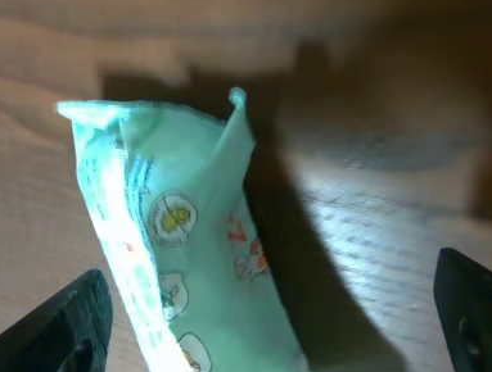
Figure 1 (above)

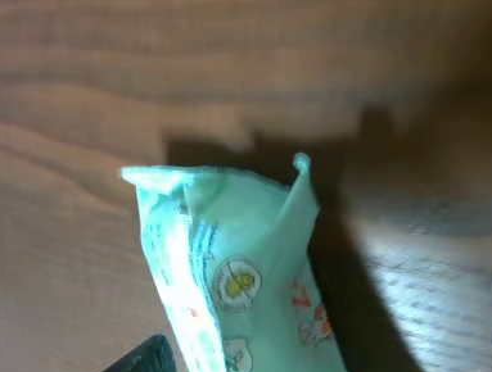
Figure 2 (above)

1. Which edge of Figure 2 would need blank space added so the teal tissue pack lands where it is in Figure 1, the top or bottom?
Bottom.
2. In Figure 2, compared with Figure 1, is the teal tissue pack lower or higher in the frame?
Lower.
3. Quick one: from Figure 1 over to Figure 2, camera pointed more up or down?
Up.
